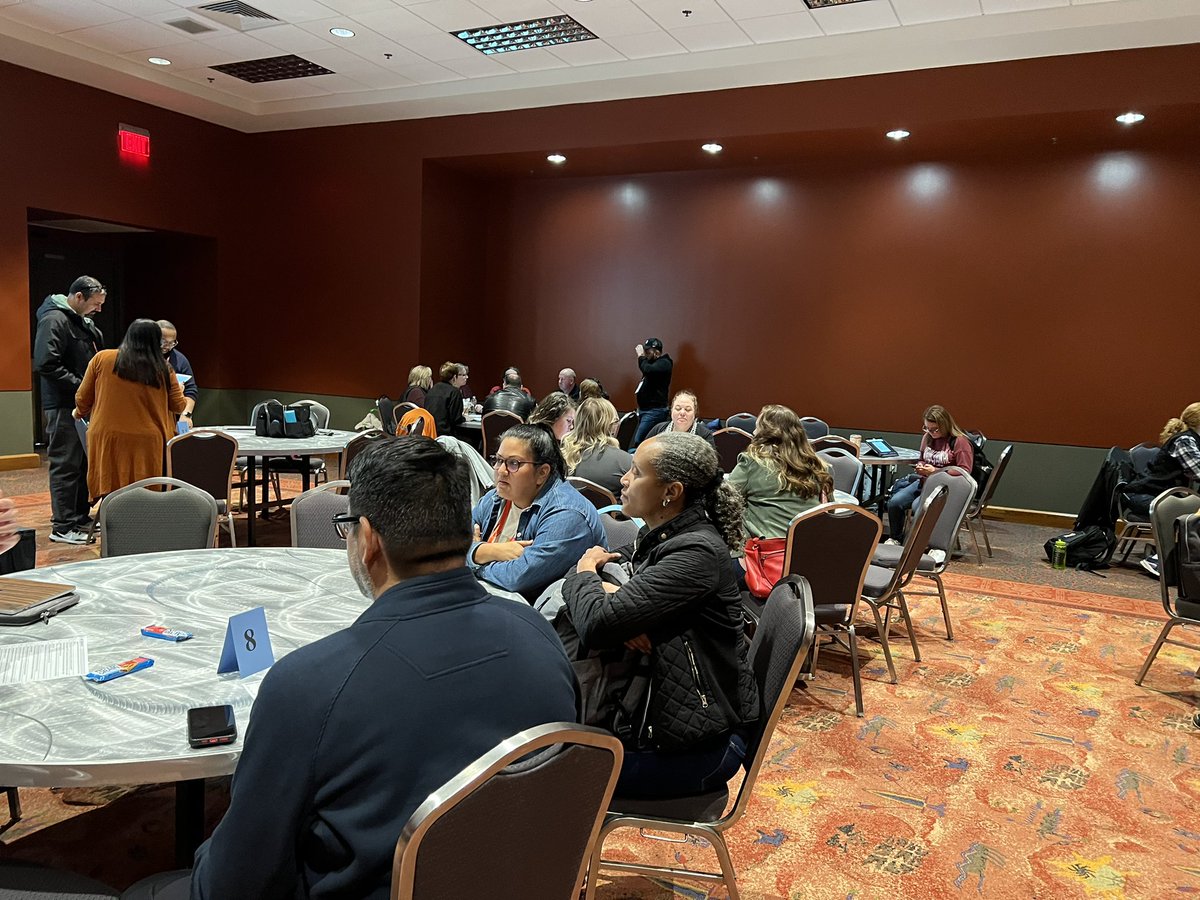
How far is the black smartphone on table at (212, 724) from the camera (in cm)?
160.1
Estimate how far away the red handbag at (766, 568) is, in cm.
379.7
